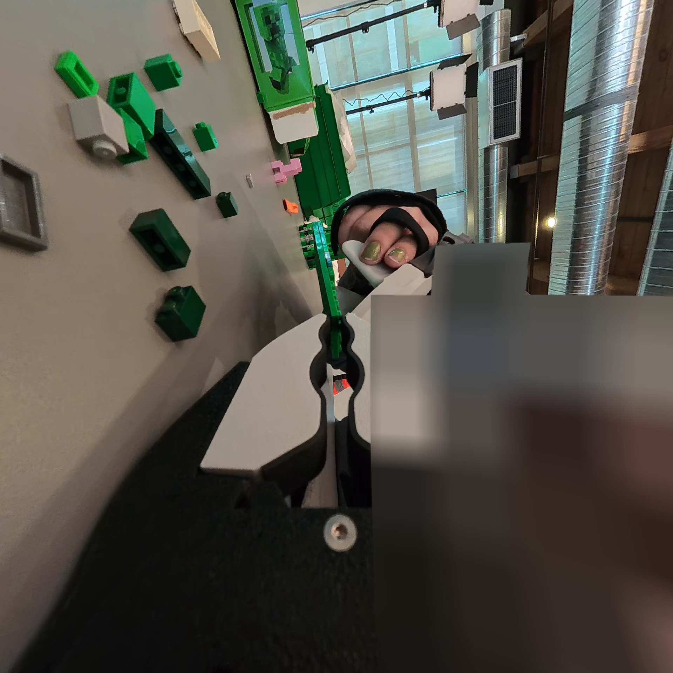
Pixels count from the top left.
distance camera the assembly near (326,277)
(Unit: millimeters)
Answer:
146 mm
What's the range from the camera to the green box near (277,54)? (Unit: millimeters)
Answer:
371 mm
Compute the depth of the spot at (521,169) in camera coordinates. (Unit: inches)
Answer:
133 in
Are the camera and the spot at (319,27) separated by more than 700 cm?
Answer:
No
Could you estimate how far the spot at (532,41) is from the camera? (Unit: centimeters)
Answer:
293 cm
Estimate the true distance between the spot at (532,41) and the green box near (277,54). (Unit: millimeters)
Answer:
4270 mm
